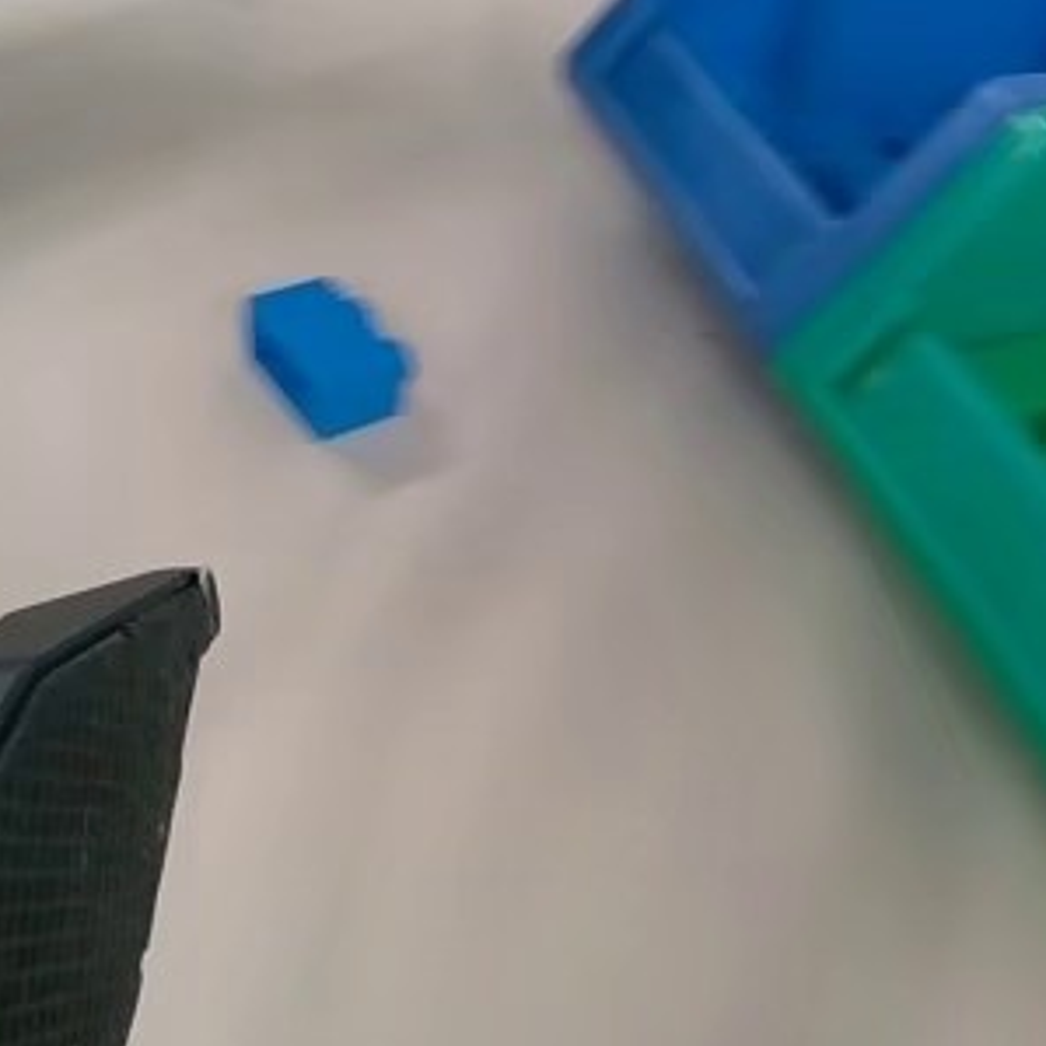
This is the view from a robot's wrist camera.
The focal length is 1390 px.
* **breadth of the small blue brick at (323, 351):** 2.3 centimetres
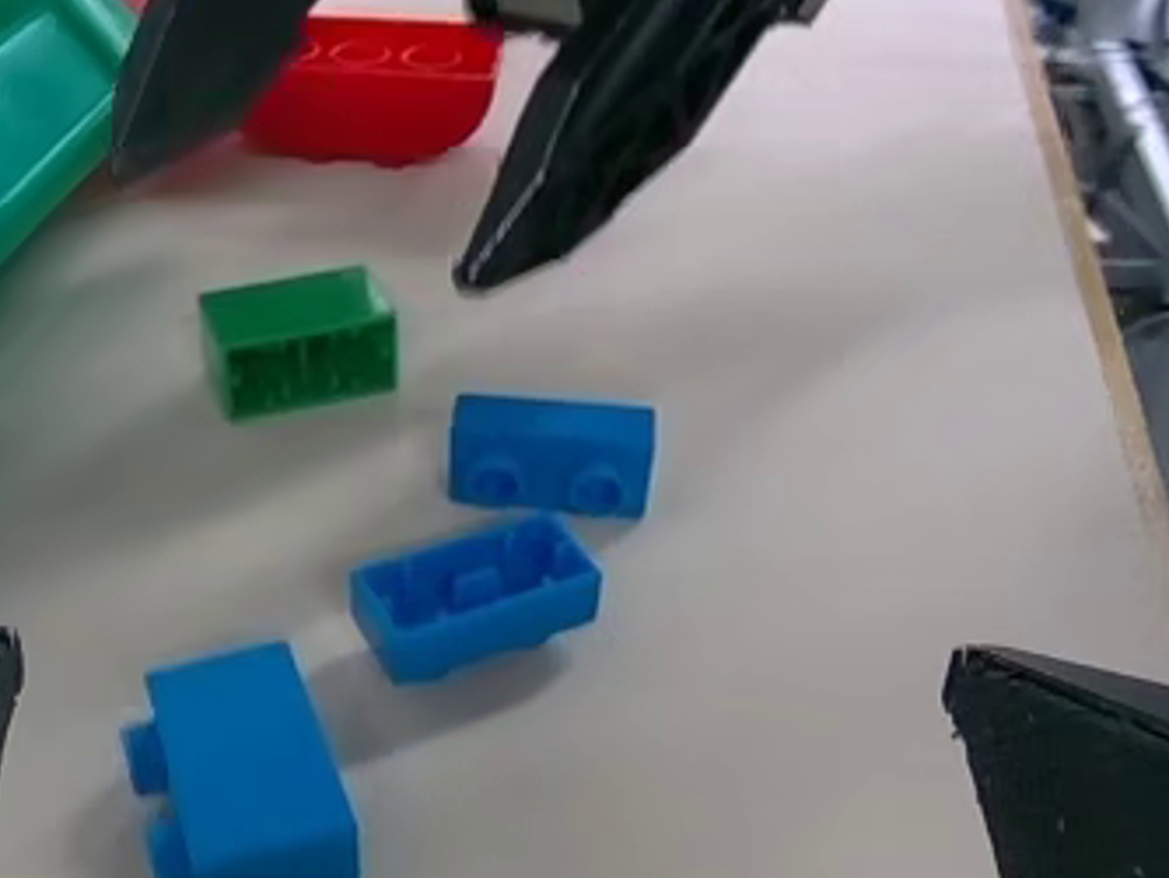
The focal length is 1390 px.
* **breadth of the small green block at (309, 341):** 2.3 centimetres
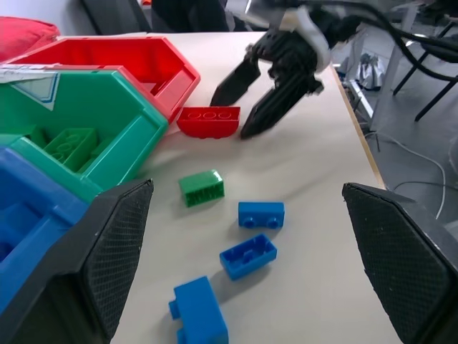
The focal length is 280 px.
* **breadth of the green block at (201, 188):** 2.3 centimetres
